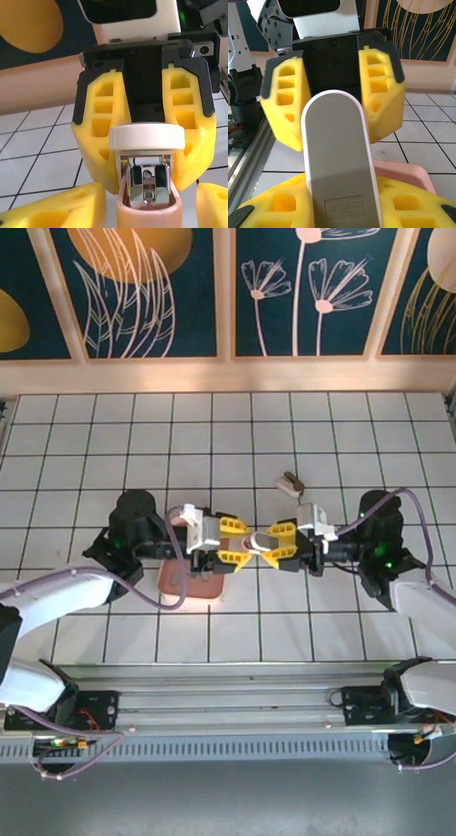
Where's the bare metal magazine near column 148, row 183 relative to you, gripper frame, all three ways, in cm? 0.1 cm to the left; 1.1 cm up; 0.5 cm back
